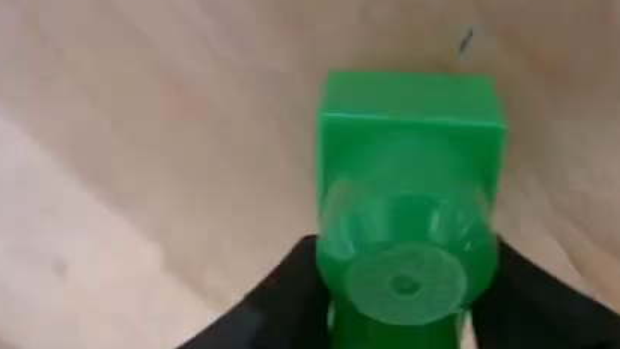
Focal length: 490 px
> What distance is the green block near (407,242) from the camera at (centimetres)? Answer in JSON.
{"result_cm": 6.8}
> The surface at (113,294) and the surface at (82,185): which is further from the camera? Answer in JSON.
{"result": "surface at (113,294)"}
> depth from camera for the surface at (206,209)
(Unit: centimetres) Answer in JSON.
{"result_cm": 14.4}
